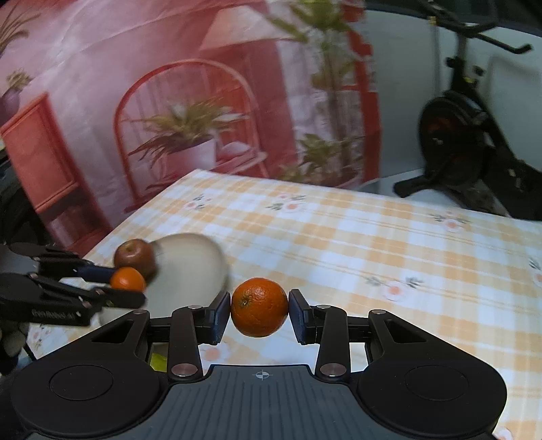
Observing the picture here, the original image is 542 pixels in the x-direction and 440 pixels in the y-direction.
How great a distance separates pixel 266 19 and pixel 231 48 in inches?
5.74

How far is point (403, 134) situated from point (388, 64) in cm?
42.0

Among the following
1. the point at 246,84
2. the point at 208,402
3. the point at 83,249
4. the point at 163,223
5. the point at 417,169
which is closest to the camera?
the point at 208,402

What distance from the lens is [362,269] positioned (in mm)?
287

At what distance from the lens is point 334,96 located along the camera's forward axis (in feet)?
2.409

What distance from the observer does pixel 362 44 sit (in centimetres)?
64.5

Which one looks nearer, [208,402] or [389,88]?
[208,402]

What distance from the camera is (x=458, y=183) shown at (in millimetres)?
958

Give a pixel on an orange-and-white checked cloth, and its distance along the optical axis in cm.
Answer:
(372, 244), 31.5 cm

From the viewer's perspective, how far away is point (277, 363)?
0.222 m

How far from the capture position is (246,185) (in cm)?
53.0

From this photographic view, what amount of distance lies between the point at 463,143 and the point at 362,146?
542mm

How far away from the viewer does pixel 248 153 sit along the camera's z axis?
750mm

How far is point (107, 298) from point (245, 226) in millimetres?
258

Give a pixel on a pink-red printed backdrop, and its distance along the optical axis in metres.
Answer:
(135, 84), 0.514 metres

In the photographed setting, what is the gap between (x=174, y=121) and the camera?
2.012 ft

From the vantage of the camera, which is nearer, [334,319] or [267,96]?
[334,319]

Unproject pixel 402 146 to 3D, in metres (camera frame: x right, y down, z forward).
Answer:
(0.835, -0.528, 1.241)

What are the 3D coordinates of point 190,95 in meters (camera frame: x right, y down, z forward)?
(-0.187, -0.380, 0.590)
